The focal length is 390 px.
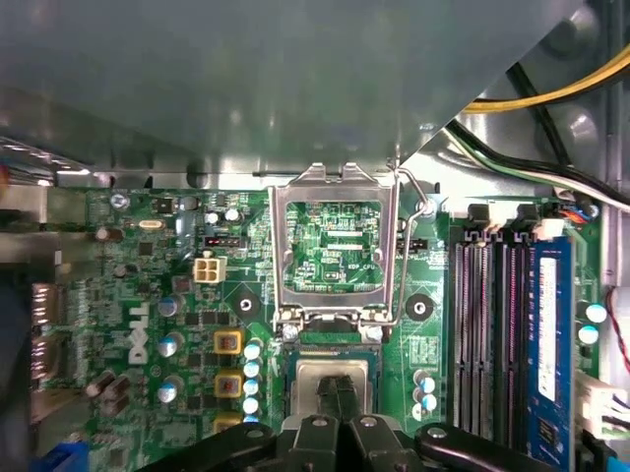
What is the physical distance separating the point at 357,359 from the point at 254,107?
4.51 inches

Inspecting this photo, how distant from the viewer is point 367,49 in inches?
2.47

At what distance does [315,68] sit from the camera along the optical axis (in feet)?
0.23

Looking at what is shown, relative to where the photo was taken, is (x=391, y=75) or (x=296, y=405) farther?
(x=296, y=405)

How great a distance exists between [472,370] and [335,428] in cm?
8.5

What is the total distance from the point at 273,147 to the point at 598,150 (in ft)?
0.52

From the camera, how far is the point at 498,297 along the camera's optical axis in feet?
0.55

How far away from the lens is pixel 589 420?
0.15m

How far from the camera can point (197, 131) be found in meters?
0.11

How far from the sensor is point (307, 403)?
16.1 cm

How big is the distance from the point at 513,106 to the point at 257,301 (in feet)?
0.41

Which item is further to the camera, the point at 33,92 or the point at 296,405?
the point at 296,405

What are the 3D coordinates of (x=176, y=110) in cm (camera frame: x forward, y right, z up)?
(9.4, -3.4, 3.2)

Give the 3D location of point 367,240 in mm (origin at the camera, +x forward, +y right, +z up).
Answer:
(170, 23, 0)

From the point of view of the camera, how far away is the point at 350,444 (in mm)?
105

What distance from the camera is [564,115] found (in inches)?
7.17

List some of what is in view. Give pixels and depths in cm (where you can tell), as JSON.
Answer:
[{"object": "socket", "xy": [335, 344], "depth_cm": 16.7}, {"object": "yellow cable", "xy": [551, 93]}, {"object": "cpu", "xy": [310, 376], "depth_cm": 16.2}, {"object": "green motherboard", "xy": [149, 296], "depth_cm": 16.9}]
